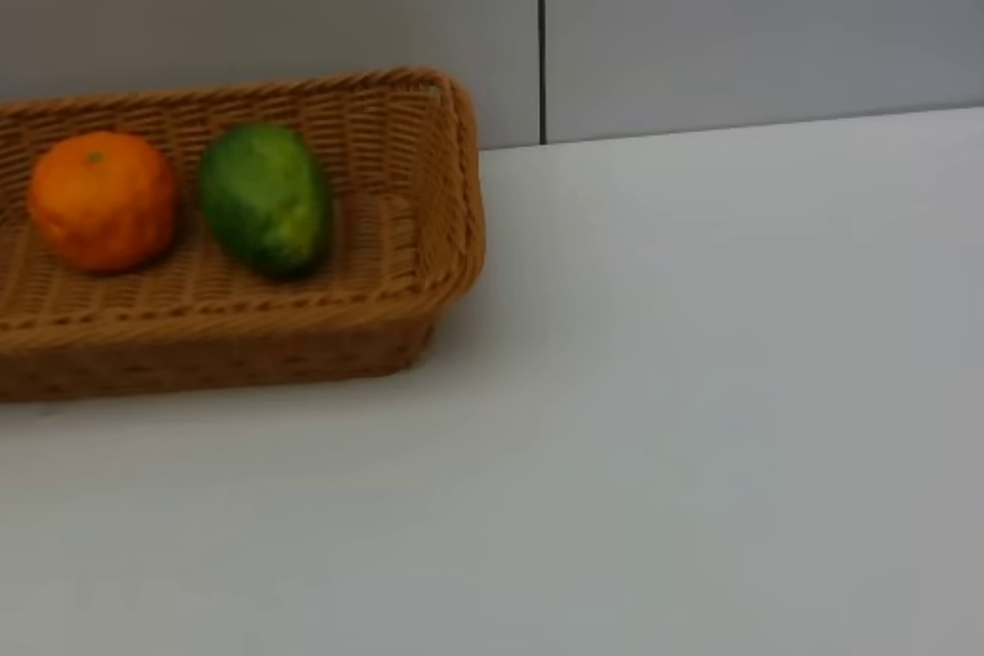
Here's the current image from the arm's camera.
How far would I have to move to get from the orange at [102, 199] to the green fruit at [266, 195] in a straight line? Give it in inches. Just the number.
3.3
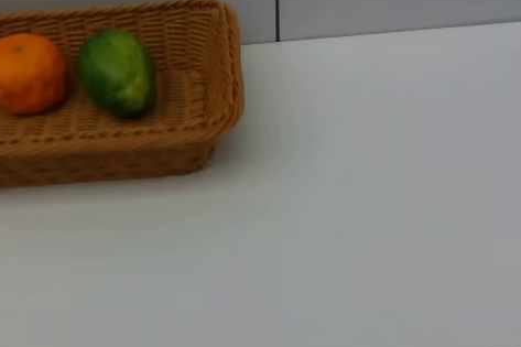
How far would I have to move to get from the green fruit at [117, 67] to the orange at [24, 66] in a straight line? Give it in inches. Just the number.
3.3
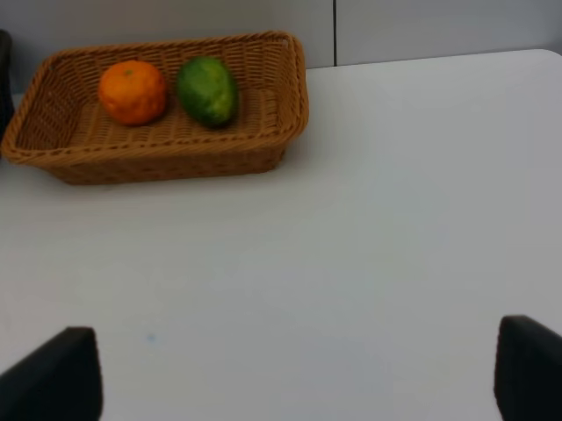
How far would I have to move to get from the orange at [132, 92] to the green fruit at [207, 89] in a straight line? Give it in inches. Just the number.
3.3
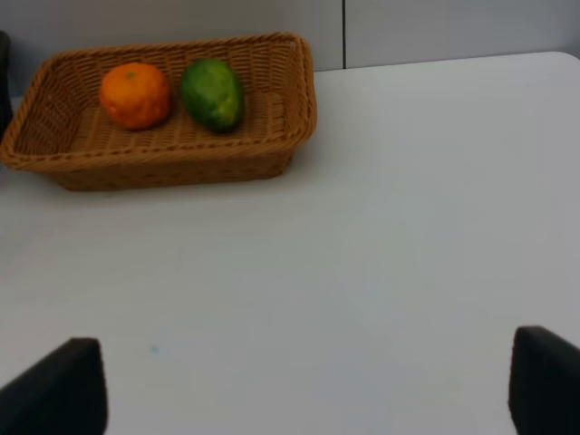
How far would I have to move to get from the green fruit at [212, 91] to the tan basket at [61, 136] in a straight line? Give it in inches. Just the number.
6.8
